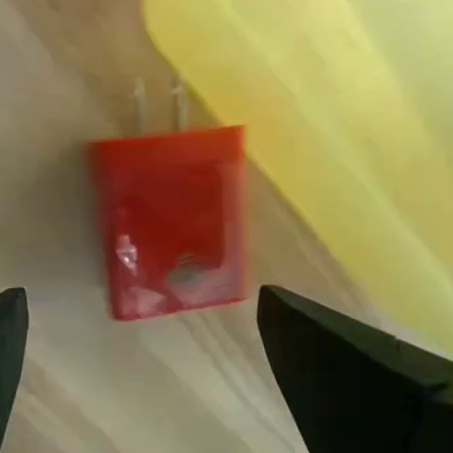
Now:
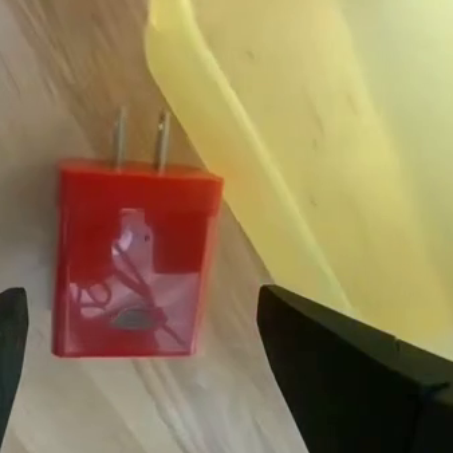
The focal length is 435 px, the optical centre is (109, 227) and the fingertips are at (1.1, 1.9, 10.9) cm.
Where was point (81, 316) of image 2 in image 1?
[134, 280]
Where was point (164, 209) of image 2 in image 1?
[193, 163]
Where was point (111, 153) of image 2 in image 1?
[133, 125]
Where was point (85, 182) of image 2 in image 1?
[116, 151]
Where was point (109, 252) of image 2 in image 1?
[149, 214]
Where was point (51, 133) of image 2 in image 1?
[74, 120]
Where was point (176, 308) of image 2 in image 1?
[220, 258]
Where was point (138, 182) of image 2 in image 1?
[164, 142]
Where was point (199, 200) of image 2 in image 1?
[224, 149]
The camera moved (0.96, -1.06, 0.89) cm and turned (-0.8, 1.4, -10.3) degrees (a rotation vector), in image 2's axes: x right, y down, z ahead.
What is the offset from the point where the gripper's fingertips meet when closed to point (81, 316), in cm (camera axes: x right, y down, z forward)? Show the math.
Same point in image 1: (134, 280)
Lens distortion: small
Without the rotation = (134, 280) rotated by (0.8, -1.4, 10.3) degrees = (114, 276)
Shift in y = 276 − 316 = -40 px
Pixels from centre = 276 − 227 = 49 px
Depth = (focal length × move down − pixels from centre × move ahead) / shift = (435 × (-1.06) − 49 × 0.89) / (-40) = (-461.1 − 43.61) / (-40) = -504.71 / (-40) = 12.6 cm
Right of the camera = (x − centre x) × depth / focal length = (81 − 109) × 12.6 / 435 = -0.8 cm
Down from the camera = (y − centre y) × depth / focal length = (316 − 227) × 12.6 / 435 = 2.6 cm
Offset = (right, down, depth) − fingertips = (-0.8, 2.6, 12.6) − (1.1, 1.9, 10.9) = (-1.9, 0.7, 1.7) cm
If I closed now, would that point be between the fingertips? maybe
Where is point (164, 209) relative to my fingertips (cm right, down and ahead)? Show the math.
Same point in image 1: (193, 163)
Lens distortion: small
Without the rotation = (193, 163) rotated by (0.8, -1.4, 10.3) degrees = (193, 172)
Shift in y = 172 − 209 = -37 px
Pixels from centre = 172 − 227 = -55 px
Depth = (focal length × move down − pixels from centre × move ahead) / shift = (435 × (-1.06) − (-55) × 0.89) / (-37) = (-461.1 − (-48.95)) / (-37) = -412.15 / (-37) = 11.1 cm
Right of the camera = (x − centre x) × depth / focal length = (164 − 109) × 11.1 / 435 = 1.4 cm
Down from the camera = (y − centre y) × depth / focal length = (209 − 227) × 11.1 / 435 = -0.5 cm
Offset = (right, down, depth) − fingertips = (1.4, -0.5, 11.1) − (1.1, 1.9, 10.9) = (0.3, -2.4, 0.2) cm
If I closed now, would that point be between the fingertips? no
